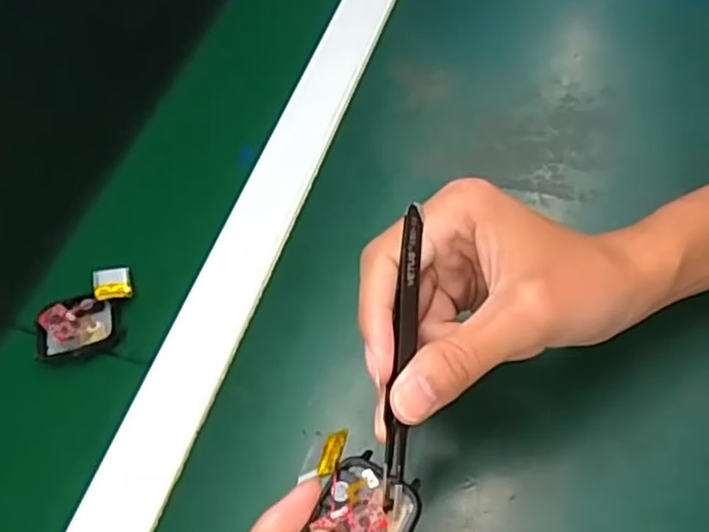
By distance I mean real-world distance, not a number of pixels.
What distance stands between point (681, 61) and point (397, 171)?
212mm

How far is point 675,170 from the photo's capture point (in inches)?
15.46

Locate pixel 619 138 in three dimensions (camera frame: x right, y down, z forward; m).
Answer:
(0.169, -0.081, 0.411)

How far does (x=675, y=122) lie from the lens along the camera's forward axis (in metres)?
0.410

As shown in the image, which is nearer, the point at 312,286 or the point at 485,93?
the point at 312,286

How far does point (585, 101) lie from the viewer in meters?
0.431

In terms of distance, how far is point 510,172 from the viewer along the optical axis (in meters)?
0.407

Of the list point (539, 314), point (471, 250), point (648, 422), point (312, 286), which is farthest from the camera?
point (312, 286)

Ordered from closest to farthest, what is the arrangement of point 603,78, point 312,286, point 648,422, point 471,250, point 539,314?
point 539,314
point 471,250
point 648,422
point 312,286
point 603,78

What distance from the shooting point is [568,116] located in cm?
42.6

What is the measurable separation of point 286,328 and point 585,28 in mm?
314

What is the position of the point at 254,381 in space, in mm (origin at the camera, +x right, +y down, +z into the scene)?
(-52, 60, 354)

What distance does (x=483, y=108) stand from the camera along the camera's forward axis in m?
0.444

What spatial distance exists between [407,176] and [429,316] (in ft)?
0.507

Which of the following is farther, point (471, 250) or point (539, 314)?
point (471, 250)

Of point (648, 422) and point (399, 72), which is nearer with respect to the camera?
point (648, 422)

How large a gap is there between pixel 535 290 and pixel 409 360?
55 millimetres

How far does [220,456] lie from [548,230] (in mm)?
193

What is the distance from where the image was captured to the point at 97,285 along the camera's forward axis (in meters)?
0.390

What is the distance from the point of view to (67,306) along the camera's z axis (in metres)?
0.392

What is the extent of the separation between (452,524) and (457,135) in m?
0.244

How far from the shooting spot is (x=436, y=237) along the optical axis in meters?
0.266

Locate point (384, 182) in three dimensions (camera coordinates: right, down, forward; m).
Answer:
(0.019, -0.053, 0.419)
